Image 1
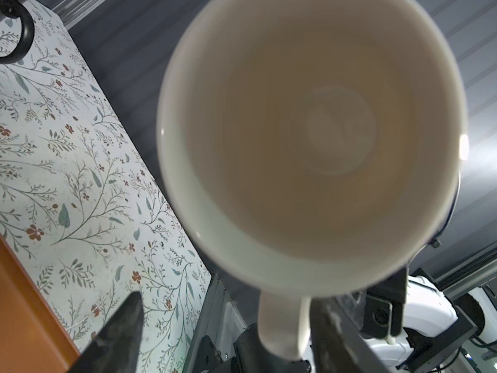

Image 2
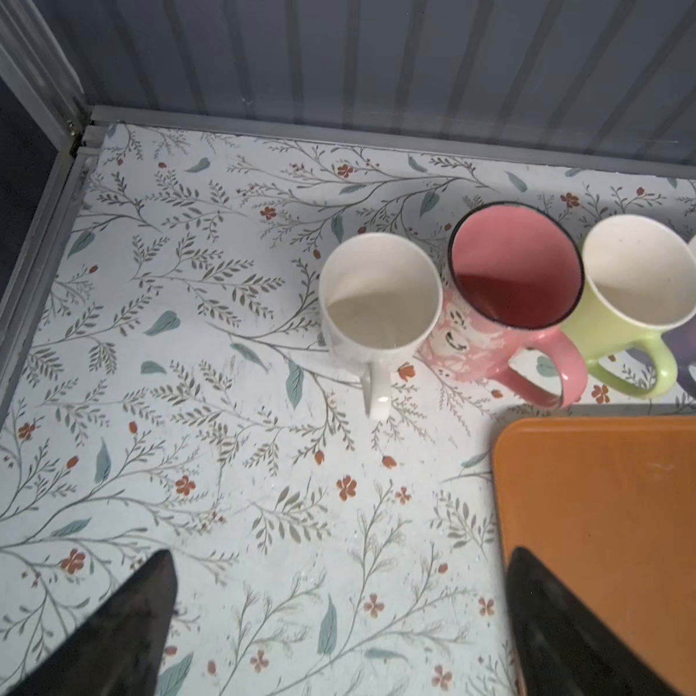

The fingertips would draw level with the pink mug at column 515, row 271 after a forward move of 23 centimeters.
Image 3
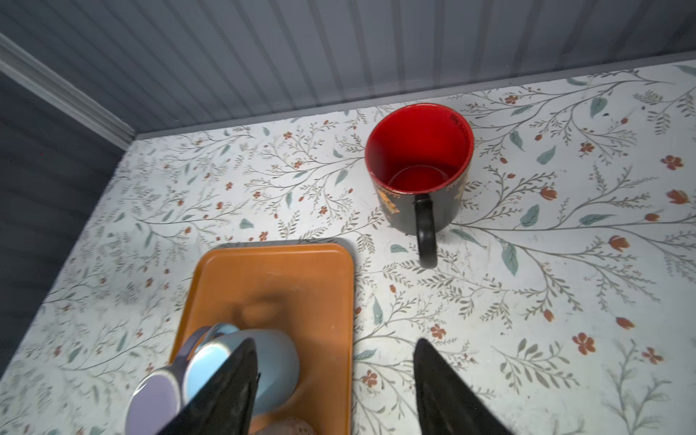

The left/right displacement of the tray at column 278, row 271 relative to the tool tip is 8 centimeters to the left.
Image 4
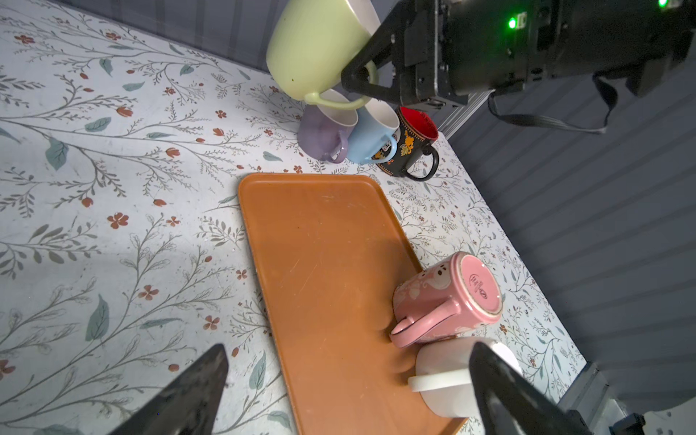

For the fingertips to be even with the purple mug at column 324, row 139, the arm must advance 36 centimeters.
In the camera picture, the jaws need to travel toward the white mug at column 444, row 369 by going down.
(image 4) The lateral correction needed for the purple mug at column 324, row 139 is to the left.
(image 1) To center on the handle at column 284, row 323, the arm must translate right.
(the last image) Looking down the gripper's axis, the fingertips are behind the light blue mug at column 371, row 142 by 40 centimeters.
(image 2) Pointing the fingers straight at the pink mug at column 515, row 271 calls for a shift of 14 centimeters to the right and 0 centimeters up.
